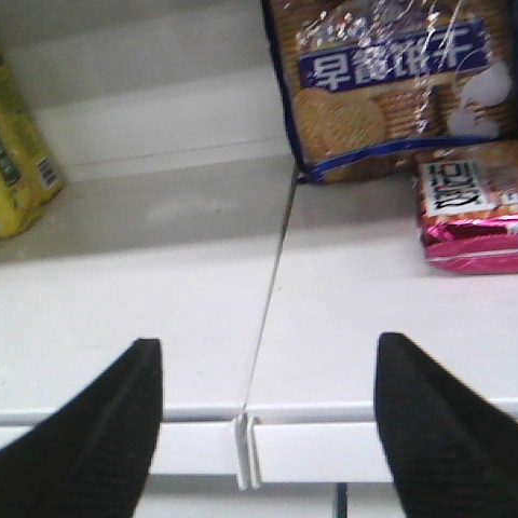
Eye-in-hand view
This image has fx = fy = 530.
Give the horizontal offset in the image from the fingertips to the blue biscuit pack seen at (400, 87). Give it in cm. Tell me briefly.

Looks like 10.7cm to the right.

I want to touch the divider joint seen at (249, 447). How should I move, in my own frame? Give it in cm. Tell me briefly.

The divider joint seen at (249, 447) is 0.7cm to the left, 11.0cm down and 10.2cm forward.

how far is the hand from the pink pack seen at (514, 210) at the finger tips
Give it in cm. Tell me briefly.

21.2cm in a straight line.

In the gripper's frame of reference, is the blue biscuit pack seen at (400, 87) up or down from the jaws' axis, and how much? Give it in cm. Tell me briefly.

3.6cm up relative to the gripper axis.

